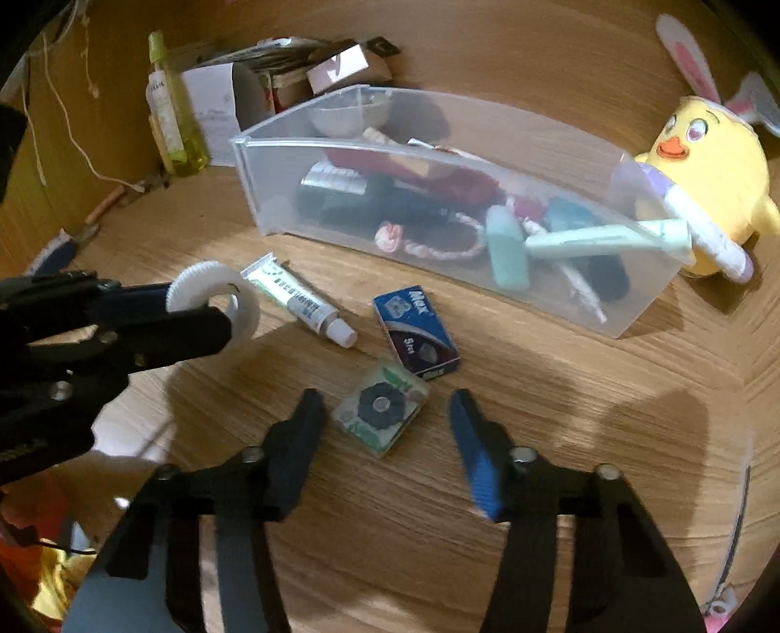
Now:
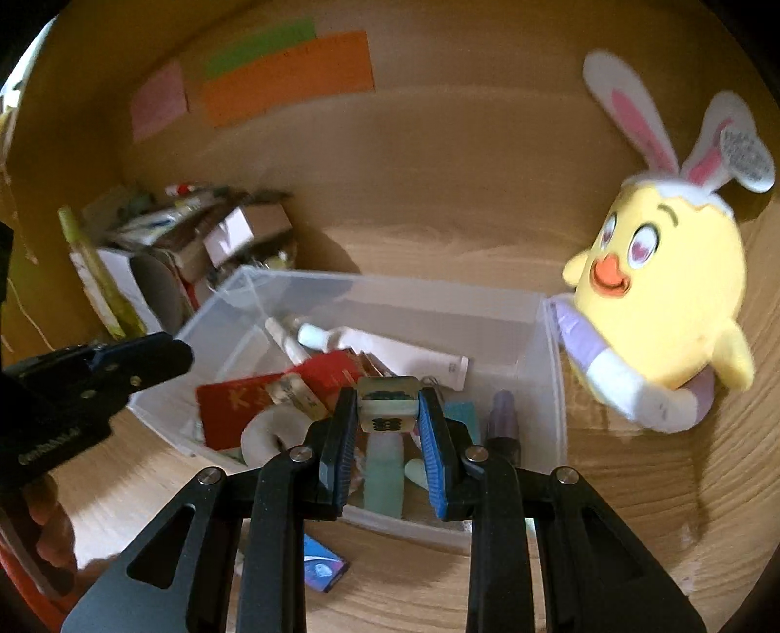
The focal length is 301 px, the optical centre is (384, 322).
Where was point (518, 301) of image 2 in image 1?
[604, 149]
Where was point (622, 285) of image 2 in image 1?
[683, 153]
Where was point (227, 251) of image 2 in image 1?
[334, 79]
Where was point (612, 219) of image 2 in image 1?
[673, 119]
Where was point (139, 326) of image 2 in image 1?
[202, 157]
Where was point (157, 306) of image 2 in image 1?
[243, 117]
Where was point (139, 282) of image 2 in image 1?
[235, 90]
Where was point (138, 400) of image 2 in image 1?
[245, 136]
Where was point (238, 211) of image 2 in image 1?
[355, 46]
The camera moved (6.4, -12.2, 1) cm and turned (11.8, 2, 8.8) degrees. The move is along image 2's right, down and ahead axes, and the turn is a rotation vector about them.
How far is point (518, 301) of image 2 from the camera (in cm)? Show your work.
In image 1: (604, 149)
Lens distortion: too large to triangulate
Depth ≈ 19.9 cm
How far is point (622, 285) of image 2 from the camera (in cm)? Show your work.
In image 1: (683, 153)
Lens distortion: too large to triangulate
Depth ≈ 14.4 cm
